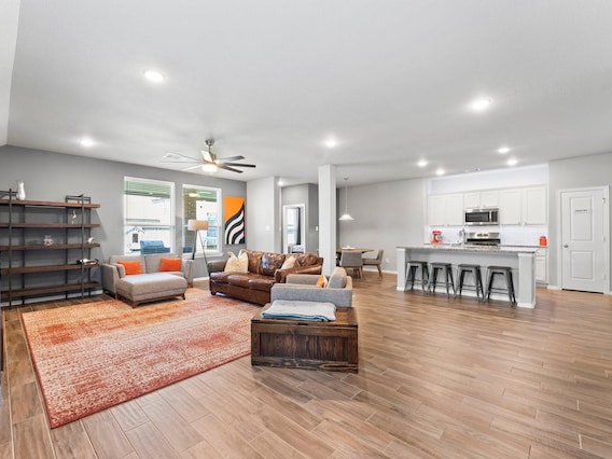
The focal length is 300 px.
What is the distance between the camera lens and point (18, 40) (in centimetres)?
227

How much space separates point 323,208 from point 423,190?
3.60m

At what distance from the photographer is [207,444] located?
178cm

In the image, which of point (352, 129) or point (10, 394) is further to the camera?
point (352, 129)

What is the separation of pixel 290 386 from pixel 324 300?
3.37 feet

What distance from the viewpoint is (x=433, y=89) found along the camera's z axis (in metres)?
3.24

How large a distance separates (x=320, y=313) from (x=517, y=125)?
12.9 ft

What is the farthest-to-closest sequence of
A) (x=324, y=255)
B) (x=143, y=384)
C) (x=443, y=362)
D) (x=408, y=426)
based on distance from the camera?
1. (x=324, y=255)
2. (x=443, y=362)
3. (x=143, y=384)
4. (x=408, y=426)

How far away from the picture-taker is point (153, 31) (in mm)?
2215

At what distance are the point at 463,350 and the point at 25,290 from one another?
662 centimetres

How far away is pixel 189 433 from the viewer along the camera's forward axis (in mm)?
1872

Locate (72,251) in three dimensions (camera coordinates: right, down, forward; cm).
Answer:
(-445, 42, 566)

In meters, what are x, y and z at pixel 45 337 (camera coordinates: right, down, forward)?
(-3.05, 1.27, 3.47)

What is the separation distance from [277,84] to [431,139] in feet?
9.89

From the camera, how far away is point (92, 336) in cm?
353

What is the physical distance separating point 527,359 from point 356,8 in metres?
3.42

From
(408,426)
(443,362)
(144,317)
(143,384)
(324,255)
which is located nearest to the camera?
(408,426)

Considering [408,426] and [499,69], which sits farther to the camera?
[499,69]

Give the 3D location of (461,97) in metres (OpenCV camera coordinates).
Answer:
(1.74, -1.48, 3.43)

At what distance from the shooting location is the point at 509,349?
3.23 m

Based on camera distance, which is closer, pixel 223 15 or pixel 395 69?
pixel 223 15

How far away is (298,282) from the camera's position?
408 centimetres

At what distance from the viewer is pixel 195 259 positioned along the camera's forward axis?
7.72 meters
